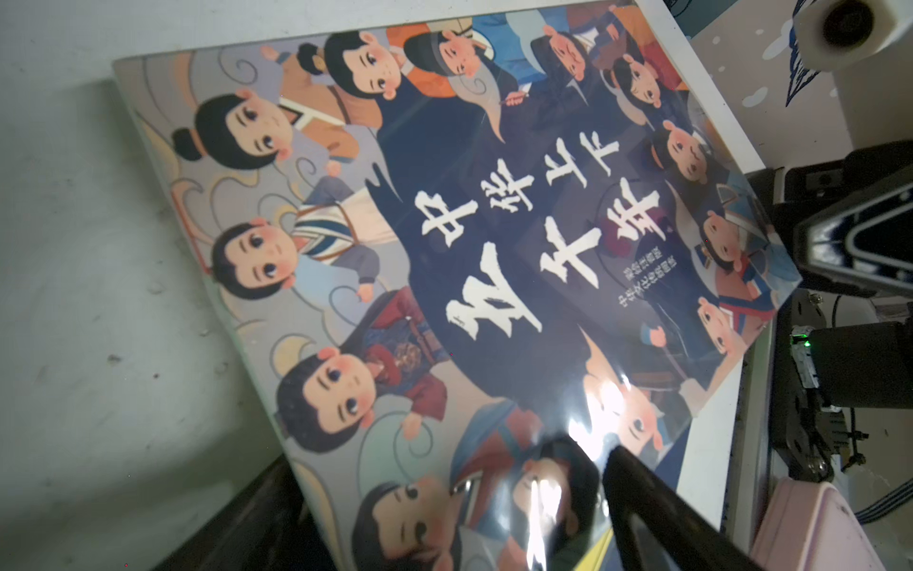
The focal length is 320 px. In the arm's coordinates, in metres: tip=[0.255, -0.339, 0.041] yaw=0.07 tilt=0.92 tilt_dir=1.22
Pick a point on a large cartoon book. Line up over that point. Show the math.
Large cartoon book: pixel (496, 266)
Spot straight below the gripper: (451, 464)
Error right in the picture ≈ 0.012 m
Error up in the picture ≈ 0.056 m
Picture right, in the arm's axes = (cos(yaw), sin(yaw)) = (cos(0.07), sin(0.07)) = (0.998, 0.070)
Picture up, in the arm's axes = (-sin(yaw), cos(yaw)) = (-0.070, 0.998)
Move = error right * picture right + error up * picture up = 0.012 * (0.998, 0.070) + 0.056 * (-0.070, 0.998) = (0.008, 0.057) m
Target = tip + move = (0.255, -0.339) + (0.008, 0.057) = (0.263, -0.282) m
Length of the move = sqrt(0.008^2 + 0.057^2) = 0.058 m
Already lined up (within 0.02 m)? 0.058 >= 0.02, so no
